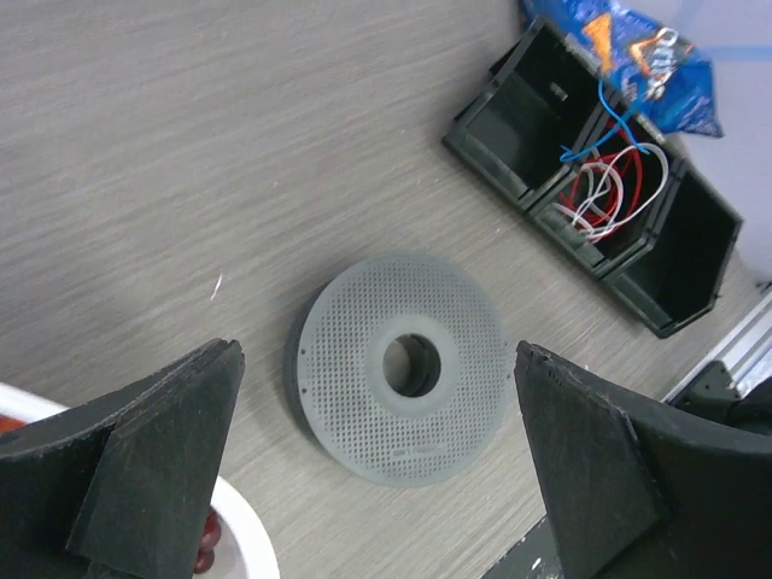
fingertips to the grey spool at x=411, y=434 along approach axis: 7.8 cm.
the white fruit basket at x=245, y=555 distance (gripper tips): 18.7 cm.
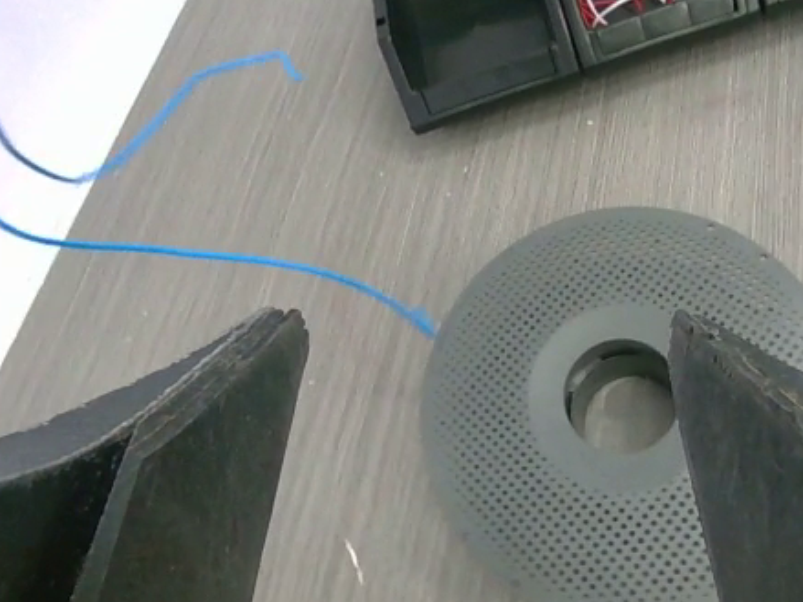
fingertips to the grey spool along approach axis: 2.1 cm.
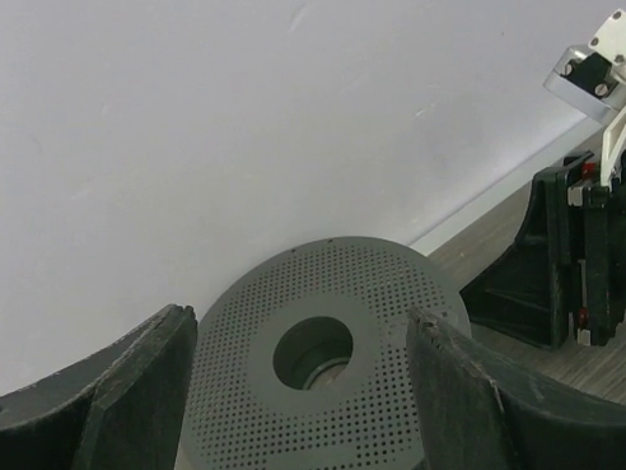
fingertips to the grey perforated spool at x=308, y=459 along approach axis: 0.9 cm.
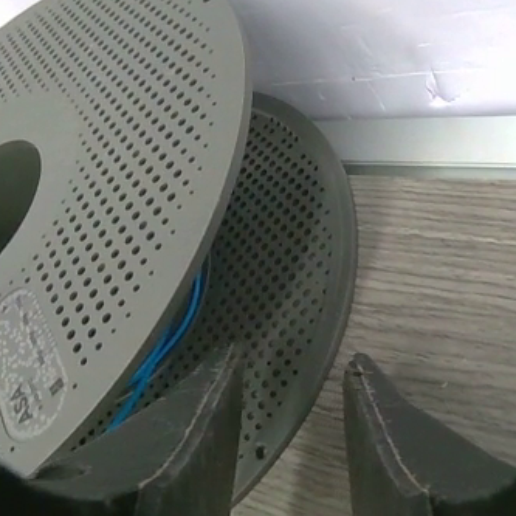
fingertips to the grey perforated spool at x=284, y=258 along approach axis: 5.2 cm.
